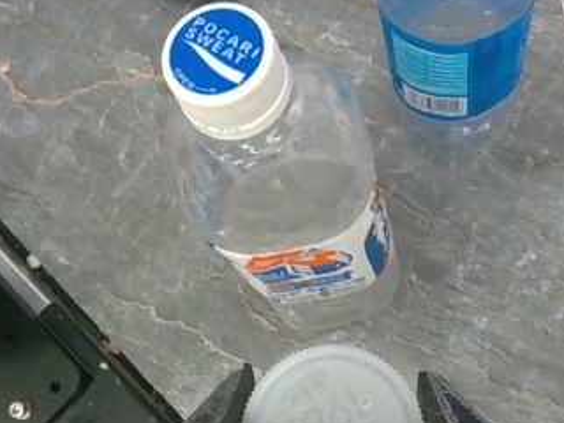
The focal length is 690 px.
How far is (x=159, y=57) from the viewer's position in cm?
42.6

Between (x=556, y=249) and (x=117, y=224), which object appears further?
(x=117, y=224)

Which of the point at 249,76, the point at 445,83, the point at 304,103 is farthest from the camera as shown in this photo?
the point at 445,83

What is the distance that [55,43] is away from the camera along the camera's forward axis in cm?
44.7

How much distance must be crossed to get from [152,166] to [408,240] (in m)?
0.151

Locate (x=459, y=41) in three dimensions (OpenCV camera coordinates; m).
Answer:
(0.068, -0.064, 0.266)

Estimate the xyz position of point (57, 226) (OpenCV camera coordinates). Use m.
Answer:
(-0.126, 0.010, 0.403)

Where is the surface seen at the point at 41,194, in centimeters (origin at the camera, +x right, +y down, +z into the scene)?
(-13.7, -0.8, 41.2)

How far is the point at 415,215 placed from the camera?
0.357m

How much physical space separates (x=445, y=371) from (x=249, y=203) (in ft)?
0.558

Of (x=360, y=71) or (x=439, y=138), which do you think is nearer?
(x=439, y=138)

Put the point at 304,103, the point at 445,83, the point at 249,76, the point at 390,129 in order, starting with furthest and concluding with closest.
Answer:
the point at 390,129, the point at 445,83, the point at 304,103, the point at 249,76

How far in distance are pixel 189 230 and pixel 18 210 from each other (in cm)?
10.5

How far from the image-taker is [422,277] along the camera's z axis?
34.5cm

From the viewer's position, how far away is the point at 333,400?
0.392ft

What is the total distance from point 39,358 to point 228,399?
27.0 cm

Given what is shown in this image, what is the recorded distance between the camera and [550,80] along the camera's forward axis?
1.202ft

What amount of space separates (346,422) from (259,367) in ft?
0.773

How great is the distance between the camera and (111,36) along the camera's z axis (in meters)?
0.439

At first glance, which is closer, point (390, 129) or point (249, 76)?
point (249, 76)

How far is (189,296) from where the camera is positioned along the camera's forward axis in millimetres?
370

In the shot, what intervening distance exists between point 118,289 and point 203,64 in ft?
0.746

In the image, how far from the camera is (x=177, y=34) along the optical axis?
0.603 ft
